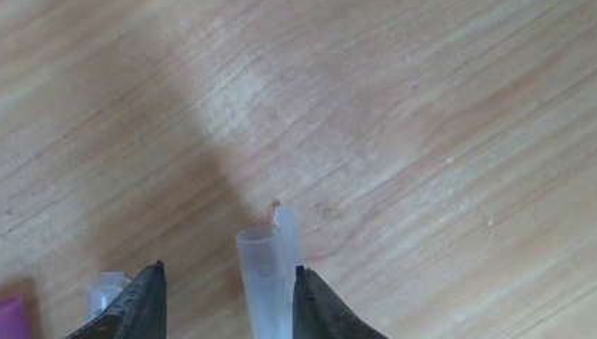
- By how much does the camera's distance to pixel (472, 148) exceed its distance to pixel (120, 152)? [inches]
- 0.9 in.
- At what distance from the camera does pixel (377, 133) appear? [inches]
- 6.1 in.
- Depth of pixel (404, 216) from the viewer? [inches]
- 6.4 in.
